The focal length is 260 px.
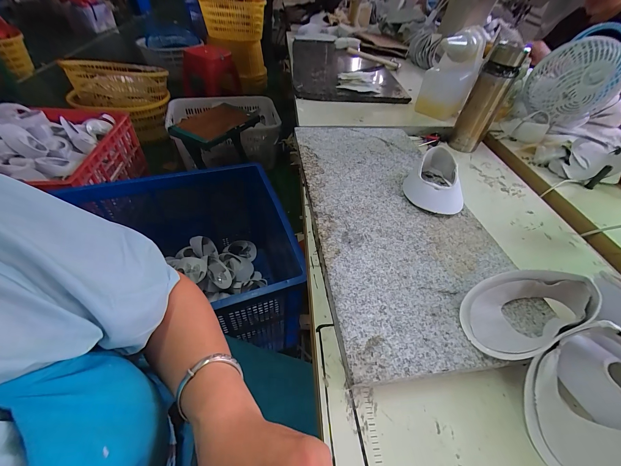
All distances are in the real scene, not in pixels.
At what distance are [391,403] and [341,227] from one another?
0.250 metres

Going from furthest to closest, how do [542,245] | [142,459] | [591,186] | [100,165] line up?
1. [100,165]
2. [591,186]
3. [542,245]
4. [142,459]

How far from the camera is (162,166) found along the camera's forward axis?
1854 millimetres

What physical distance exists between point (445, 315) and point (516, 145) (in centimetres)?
63.2

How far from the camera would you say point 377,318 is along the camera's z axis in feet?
1.089

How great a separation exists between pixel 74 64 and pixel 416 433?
6.807 feet

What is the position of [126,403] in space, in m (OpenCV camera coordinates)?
(-0.138, 0.129, 0.198)

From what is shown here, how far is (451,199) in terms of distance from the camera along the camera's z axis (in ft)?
1.589

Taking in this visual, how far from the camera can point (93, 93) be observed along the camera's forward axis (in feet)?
5.185

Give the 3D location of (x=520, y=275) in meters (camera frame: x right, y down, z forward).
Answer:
(0.279, 0.057, 0.348)

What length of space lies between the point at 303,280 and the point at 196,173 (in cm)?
57.8

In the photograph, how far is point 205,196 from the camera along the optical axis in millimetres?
1071

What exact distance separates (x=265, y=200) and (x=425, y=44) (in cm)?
95.6

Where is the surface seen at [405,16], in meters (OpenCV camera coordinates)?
(0.461, -1.049, 1.269)

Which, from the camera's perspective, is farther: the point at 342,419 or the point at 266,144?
the point at 266,144

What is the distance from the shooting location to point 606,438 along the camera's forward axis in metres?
0.262

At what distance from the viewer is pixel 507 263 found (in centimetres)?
41.0

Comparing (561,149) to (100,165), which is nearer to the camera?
(561,149)

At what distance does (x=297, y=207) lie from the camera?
1.791 m

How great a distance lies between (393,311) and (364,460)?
0.157 m

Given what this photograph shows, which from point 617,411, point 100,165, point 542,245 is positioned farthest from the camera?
point 100,165

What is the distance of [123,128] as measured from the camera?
4.224 ft

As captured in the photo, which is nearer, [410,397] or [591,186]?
[410,397]
